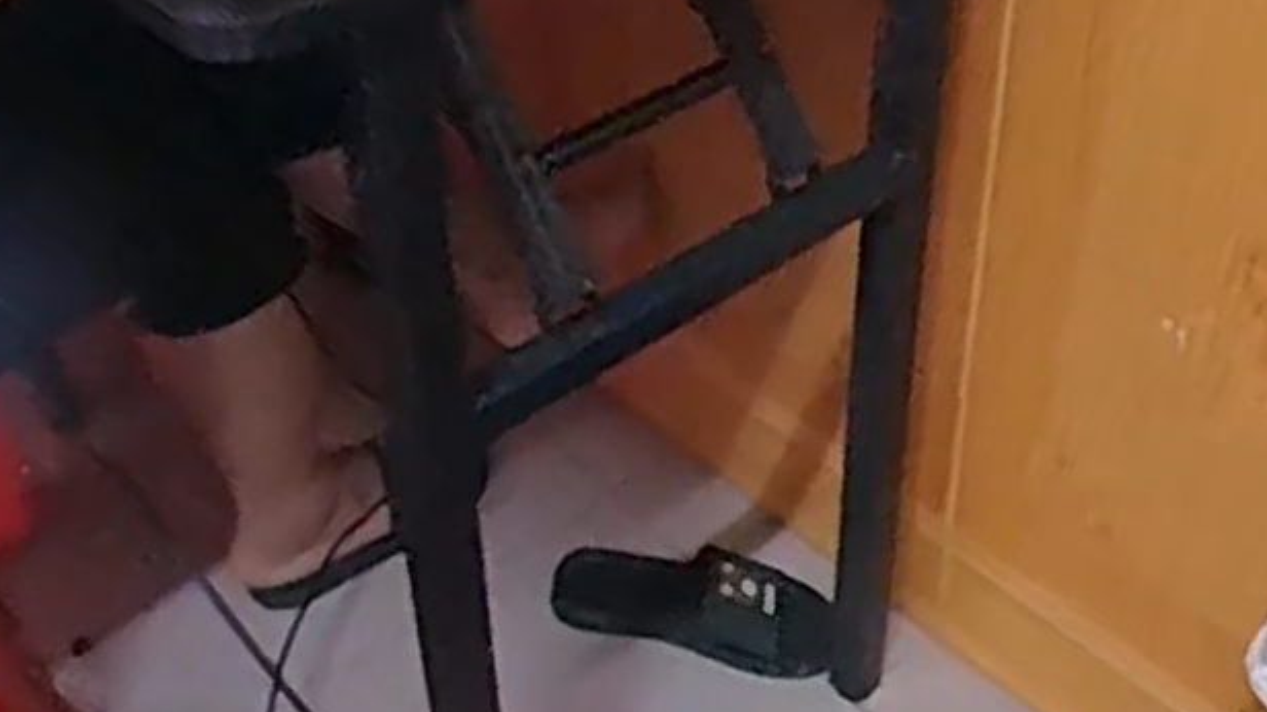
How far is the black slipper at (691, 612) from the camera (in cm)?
118.5
